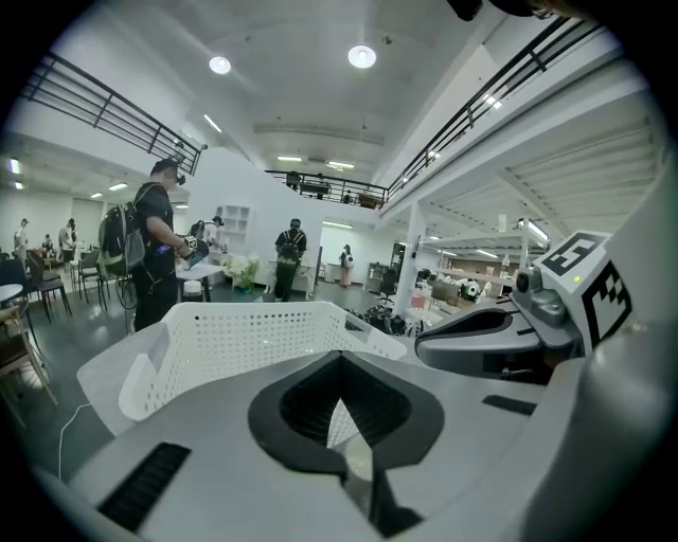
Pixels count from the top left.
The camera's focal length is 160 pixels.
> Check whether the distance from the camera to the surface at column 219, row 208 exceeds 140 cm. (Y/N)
Y
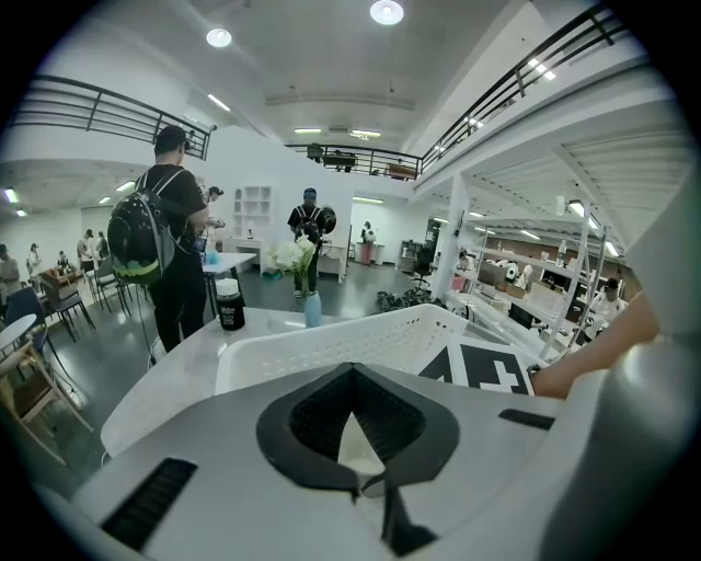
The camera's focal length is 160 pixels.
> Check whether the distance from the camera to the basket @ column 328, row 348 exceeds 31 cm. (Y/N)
N
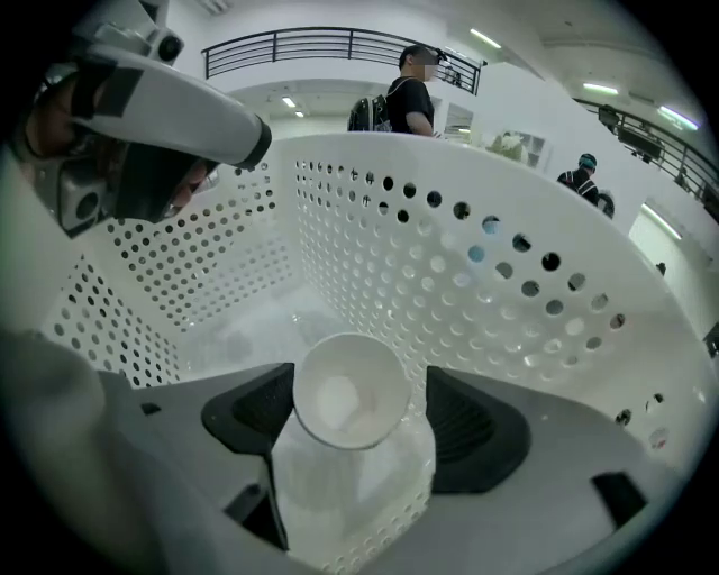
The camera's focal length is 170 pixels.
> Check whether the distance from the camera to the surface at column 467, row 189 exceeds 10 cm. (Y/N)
N
